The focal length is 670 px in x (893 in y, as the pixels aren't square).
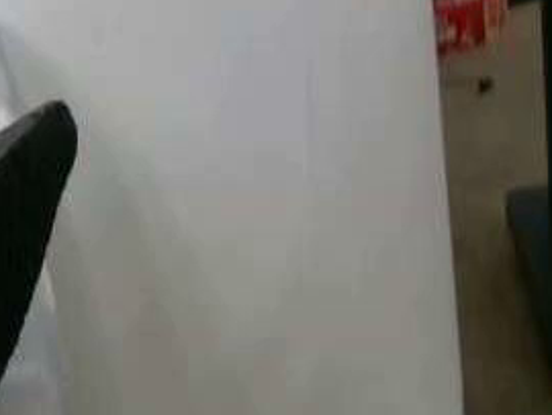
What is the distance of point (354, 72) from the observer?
57.5cm

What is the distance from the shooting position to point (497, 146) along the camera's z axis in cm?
159.4

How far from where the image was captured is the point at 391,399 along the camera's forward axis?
2.143 feet

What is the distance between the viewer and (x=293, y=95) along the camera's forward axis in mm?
568

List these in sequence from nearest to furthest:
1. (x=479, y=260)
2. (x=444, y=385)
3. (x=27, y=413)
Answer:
(x=27, y=413)
(x=444, y=385)
(x=479, y=260)

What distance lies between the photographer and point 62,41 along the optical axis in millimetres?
520

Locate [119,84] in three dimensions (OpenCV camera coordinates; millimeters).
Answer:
(-127, -75, 536)

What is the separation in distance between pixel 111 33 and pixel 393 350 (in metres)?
0.339

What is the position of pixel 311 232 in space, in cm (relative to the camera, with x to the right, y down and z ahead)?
(3.2, 1.5, 59.9)

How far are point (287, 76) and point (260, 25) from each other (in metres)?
0.040

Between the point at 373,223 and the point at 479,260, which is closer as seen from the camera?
the point at 373,223

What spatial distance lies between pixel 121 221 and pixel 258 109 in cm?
13.5

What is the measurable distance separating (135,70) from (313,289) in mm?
216

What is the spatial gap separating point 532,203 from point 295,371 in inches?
26.32

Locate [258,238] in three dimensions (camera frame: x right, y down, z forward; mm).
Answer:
(-15, 19, 589)

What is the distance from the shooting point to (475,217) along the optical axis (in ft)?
4.321

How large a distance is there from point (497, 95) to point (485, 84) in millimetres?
91

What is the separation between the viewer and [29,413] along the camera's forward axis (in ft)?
1.656

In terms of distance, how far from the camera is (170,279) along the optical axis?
0.580 metres

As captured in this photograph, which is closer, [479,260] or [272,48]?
[272,48]

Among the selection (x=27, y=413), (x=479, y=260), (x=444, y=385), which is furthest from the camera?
(x=479, y=260)

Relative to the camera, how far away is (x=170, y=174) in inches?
22.07

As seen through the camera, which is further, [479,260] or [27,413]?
[479,260]
